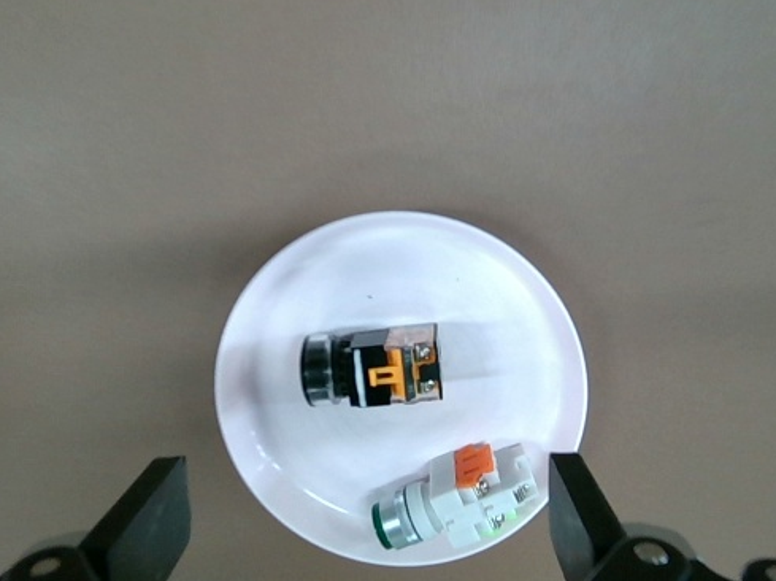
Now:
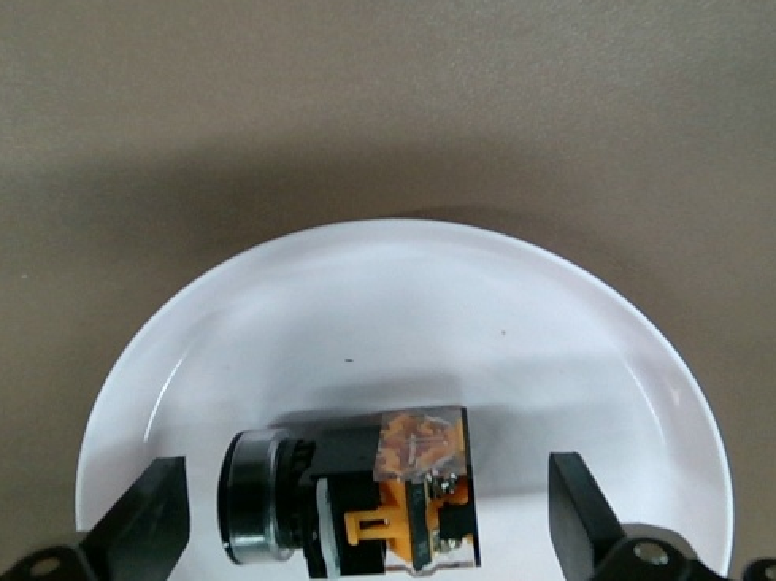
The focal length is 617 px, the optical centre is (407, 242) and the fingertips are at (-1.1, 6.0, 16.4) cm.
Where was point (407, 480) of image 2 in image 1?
[401, 348]
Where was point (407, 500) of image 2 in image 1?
[401, 361]
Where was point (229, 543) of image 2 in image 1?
[307, 392]
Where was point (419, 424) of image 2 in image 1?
[410, 331]
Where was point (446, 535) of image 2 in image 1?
[423, 381]
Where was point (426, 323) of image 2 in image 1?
[414, 274]
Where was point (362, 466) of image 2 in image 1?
[378, 343]
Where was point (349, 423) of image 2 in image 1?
[371, 330]
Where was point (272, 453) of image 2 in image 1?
[327, 345]
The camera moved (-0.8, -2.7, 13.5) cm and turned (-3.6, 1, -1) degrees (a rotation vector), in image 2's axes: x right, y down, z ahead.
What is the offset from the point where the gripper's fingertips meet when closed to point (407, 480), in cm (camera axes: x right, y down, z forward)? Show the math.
Same point in image 1: (401, 348)
Lens distortion: small
Without the rotation = (401, 348) rotated by (3.6, -1, 1) degrees = (389, 308)
Disparity in y = 308 - 480 = -172 px
Pixels from centre = 308 - 242 = 66 px
Depth = (focal length · move down - pixels from centre · move ahead) / disparity = (617 · (-2.7) - 66 · 13.5) / (-172) = (-1665.9 - 891) / (-172) = -2556.9 / (-172) = 14.9 cm
Right of the camera = (x - centre x) · depth / focal length = (407 - 407) · 14.9 / 617 = 0.0 cm
Down from the camera = (y - centre y) · depth / focal length = (480 - 242) · 14.9 / 617 = 5.7 cm
From the fingertips = (right, down, depth) - fingertips = (0.0, 5.7, 14.9) - (-1.1, 6.0, 16.4) = (1.1, -0.3, -1.5) cm
Is that point where the fingertips would close? yes
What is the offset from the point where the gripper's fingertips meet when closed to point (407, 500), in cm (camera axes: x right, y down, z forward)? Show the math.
Same point in image 1: (401, 361)
Lens distortion: small
Without the rotation = (401, 361) rotated by (3.6, -1, 1) degrees = (389, 321)
Disparity in y = 321 - 500 = -179 px
Pixels from centre = 321 - 242 = 79 px
Depth = (focal length · move down - pixels from centre · move ahead) / disparity = (617 · (-2.7) - 79 · 13.5) / (-179) = (-1665.9 - 1066.5) / (-179) = -2732.4 / (-179) = 15.3 cm
Right of the camera = (x - centre x) · depth / focal length = (407 - 407) · 15.3 / 617 = 0.0 cm
Down from the camera = (y - centre y) · depth / focal length = (500 - 242) · 15.3 / 617 = 6.4 cm
From the fingertips = (right, down, depth) - fingertips = (0.0, 6.4, 15.3) - (-1.1, 6.0, 16.4) = (1.1, 0.4, -1.1) cm
Is that point where the fingertips would close? yes
